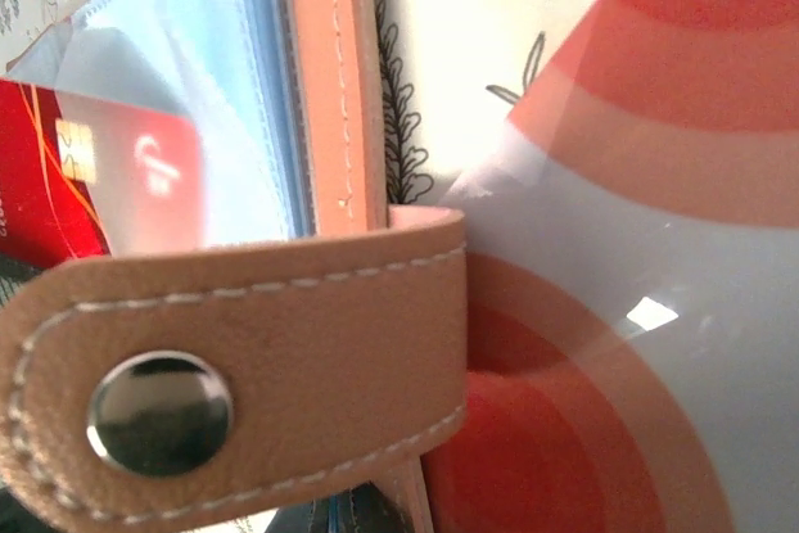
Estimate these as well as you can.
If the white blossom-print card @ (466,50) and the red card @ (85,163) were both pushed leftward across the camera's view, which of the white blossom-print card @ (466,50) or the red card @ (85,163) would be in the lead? the red card
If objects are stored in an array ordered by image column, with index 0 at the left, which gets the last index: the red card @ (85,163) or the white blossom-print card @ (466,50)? the white blossom-print card
